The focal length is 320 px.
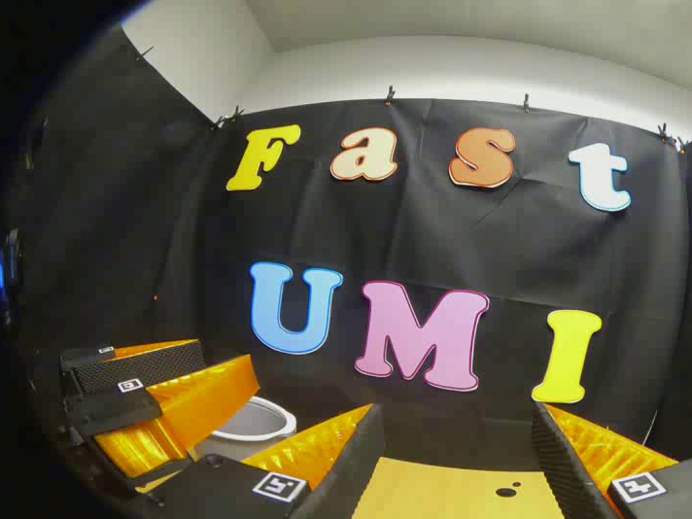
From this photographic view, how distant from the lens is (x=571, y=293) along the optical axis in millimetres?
769

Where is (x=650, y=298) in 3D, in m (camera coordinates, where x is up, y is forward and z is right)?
(-0.135, 0.628, 0.950)

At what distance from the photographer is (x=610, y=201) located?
2.520ft

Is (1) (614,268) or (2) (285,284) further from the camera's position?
(2) (285,284)

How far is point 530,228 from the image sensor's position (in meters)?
0.870

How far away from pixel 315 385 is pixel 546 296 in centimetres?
84.4

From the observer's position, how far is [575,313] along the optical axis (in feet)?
2.436

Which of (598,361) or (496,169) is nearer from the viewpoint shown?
(598,361)

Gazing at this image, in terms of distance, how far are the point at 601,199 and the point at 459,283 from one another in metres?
0.618

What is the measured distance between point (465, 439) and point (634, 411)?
23.40 inches

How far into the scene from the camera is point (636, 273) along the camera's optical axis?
68.1 centimetres

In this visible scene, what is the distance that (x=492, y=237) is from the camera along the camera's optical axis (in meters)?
0.918

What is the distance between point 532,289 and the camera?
820mm

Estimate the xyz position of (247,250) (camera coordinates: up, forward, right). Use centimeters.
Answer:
(4.7, 127.1, -42.2)

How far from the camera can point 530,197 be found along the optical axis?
2.949 feet

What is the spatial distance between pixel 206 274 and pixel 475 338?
1.165m
